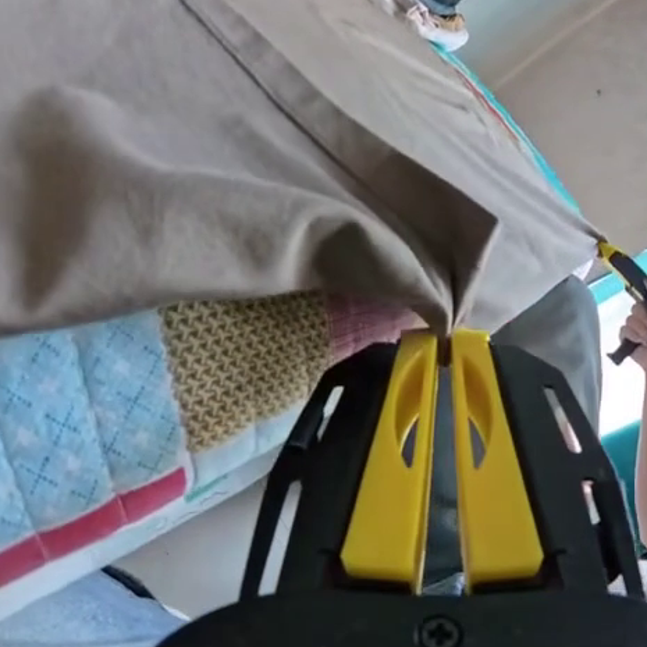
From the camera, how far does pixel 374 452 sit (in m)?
0.08

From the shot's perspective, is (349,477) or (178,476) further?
(178,476)

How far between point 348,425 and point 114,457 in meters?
0.08

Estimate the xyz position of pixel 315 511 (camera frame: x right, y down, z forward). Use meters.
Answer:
(-0.003, 0.036, 0.072)

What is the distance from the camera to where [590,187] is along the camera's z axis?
4.528 ft

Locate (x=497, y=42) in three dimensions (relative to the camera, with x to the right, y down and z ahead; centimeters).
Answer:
(67.4, -126.3, 135.0)

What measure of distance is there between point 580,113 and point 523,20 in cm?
50.2

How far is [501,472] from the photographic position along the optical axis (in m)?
0.07

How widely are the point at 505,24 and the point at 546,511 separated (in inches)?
74.23

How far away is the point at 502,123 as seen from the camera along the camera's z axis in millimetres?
647

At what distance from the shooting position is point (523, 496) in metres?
0.06

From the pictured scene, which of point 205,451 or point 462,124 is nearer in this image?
point 205,451

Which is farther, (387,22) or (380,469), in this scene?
(387,22)

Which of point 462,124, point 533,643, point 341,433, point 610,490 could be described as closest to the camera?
point 533,643

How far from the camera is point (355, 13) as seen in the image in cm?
40.6

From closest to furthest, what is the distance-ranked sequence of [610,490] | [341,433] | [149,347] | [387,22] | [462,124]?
[610,490] → [341,433] → [149,347] → [462,124] → [387,22]

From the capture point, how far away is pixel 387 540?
64 mm

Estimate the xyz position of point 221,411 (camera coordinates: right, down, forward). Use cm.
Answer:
(-3.9, 3.2, 14.6)

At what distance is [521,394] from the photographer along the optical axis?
84 millimetres

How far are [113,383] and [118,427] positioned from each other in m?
0.01

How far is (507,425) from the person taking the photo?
0.256ft

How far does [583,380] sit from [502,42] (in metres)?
1.70

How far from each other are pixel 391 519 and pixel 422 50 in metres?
0.69
